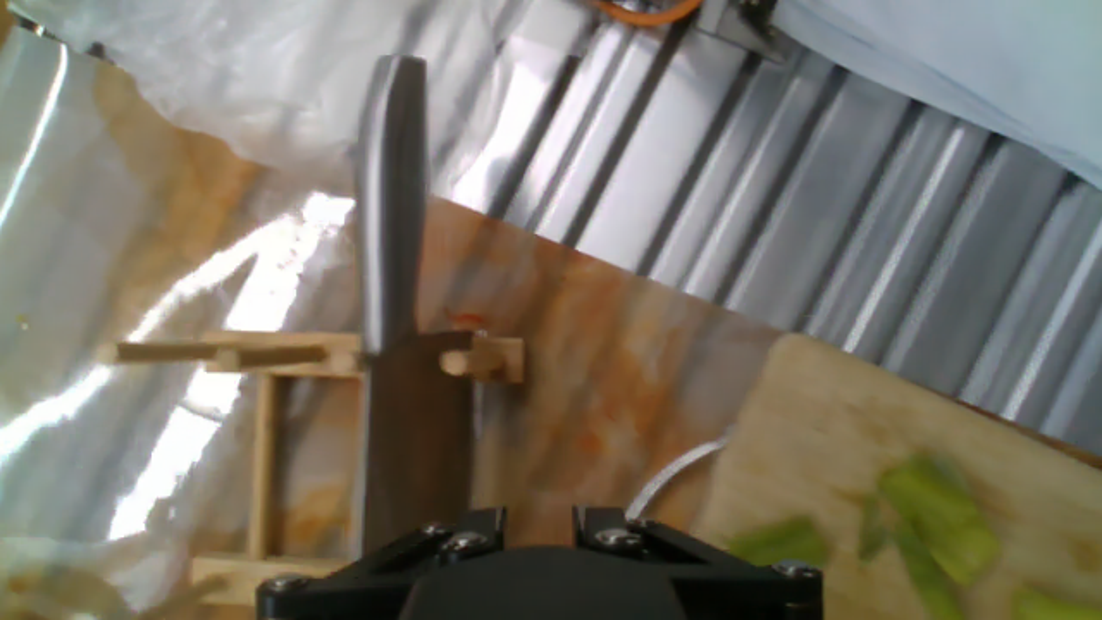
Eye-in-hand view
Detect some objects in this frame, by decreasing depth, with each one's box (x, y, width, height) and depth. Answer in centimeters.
- clear plastic bag: [0, 29, 360, 591]; 39.9 cm
- green vegetable piece: [7, 563, 126, 55]; 39.7 cm
- corrugated metal drainboard: [453, 9, 649, 444]; 37.0 cm
- white cloth: [773, 0, 329, 188]; 35.6 cm
- wooden cutting board: [694, 336, 408, 284]; 35.2 cm
- green vegetable piece: [728, 517, 102, 50]; 35.0 cm
- green vegetable piece: [857, 494, 33, 69]; 34.8 cm
- green vegetable piece: [894, 522, 70, 98]; 34.4 cm
- green vegetable piece: [878, 455, 122, 131]; 34.1 cm
- clear plastic bag: [12, 0, 496, 191]; 32.1 cm
- wooden rack: [98, 331, 427, 275]; 31.0 cm

